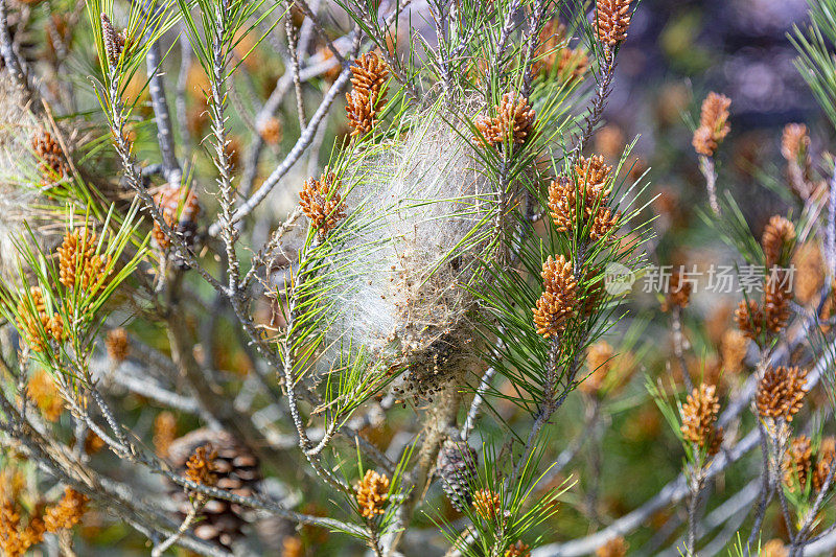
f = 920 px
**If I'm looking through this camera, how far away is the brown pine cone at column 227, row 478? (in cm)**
Close to 67.4 cm.

